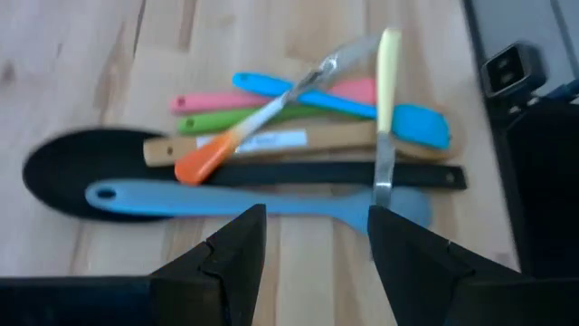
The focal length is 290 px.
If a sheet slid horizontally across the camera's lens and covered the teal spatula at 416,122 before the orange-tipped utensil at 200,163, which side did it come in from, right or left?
right
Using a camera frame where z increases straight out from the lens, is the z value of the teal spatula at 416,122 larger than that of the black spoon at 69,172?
yes
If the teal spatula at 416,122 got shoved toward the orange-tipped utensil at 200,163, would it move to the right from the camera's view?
no
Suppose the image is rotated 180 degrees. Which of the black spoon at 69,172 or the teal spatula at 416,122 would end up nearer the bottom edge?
the teal spatula
